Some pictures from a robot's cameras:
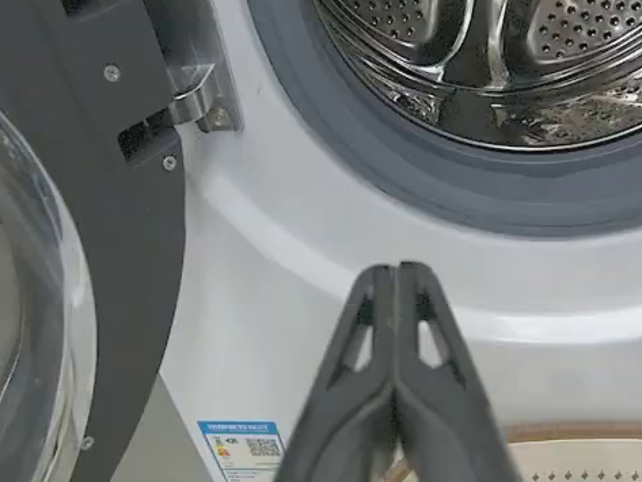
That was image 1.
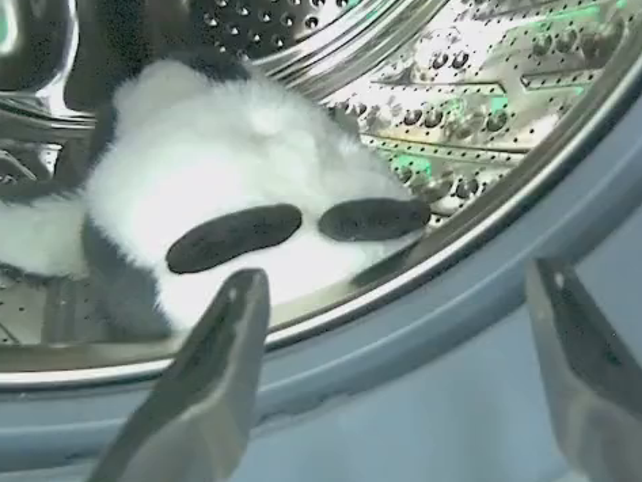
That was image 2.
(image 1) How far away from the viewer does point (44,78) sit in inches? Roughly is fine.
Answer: 13
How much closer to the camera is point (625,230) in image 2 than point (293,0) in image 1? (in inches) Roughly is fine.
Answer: 8
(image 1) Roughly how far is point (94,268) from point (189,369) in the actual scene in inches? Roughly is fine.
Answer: 8
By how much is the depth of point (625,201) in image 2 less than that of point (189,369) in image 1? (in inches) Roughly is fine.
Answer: 15
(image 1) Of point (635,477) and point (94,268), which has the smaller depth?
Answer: point (94,268)
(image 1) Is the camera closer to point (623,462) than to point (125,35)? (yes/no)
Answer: no
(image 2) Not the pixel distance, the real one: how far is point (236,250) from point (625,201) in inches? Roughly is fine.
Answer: 5
